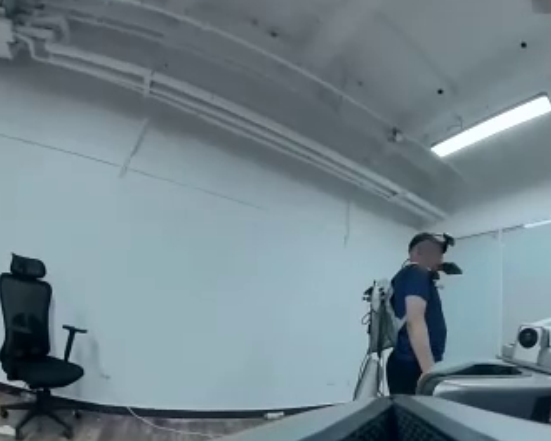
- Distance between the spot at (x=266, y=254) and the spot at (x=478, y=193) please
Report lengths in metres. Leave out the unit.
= 3.0
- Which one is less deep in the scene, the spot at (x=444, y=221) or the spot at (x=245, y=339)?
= spot at (x=245, y=339)
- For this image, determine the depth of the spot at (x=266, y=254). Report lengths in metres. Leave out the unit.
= 3.0
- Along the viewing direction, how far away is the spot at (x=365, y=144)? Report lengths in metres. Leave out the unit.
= 3.5
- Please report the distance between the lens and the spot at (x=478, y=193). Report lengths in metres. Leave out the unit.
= 2.9
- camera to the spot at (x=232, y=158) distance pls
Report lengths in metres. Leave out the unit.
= 3.1
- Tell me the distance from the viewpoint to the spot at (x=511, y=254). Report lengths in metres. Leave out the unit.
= 2.2
